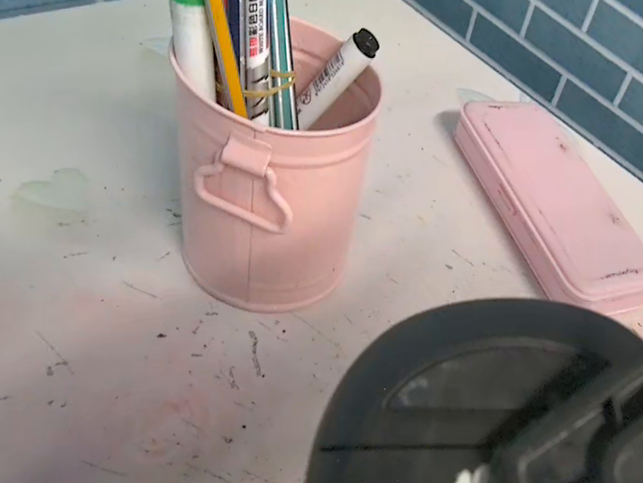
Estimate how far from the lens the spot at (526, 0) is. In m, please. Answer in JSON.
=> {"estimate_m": 0.602}
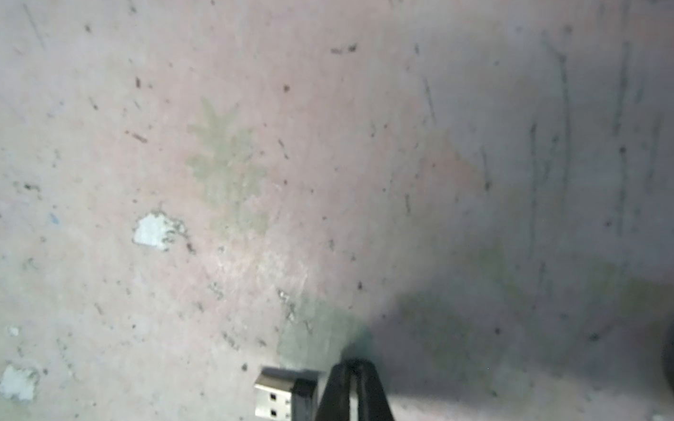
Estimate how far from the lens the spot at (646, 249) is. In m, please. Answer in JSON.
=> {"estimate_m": 0.072}
